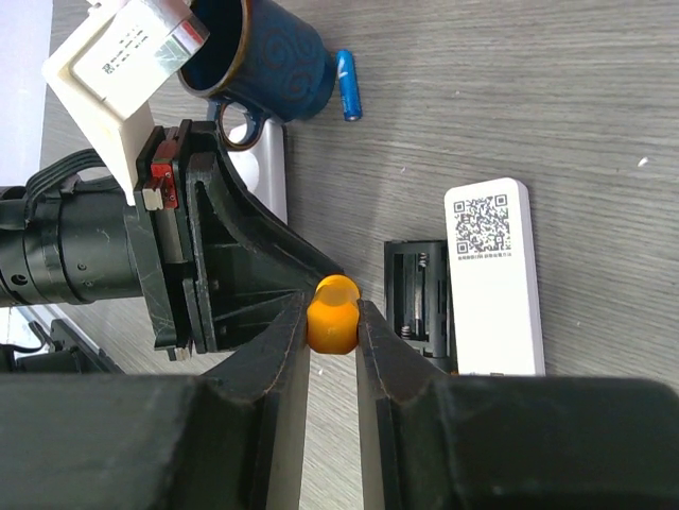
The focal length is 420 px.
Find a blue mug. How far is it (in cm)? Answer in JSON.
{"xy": [262, 61], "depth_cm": 21.5}
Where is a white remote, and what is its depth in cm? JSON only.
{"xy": [493, 278], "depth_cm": 18.7}
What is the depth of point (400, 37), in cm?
23.9
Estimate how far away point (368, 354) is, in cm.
9.2
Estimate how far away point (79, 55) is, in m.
0.14
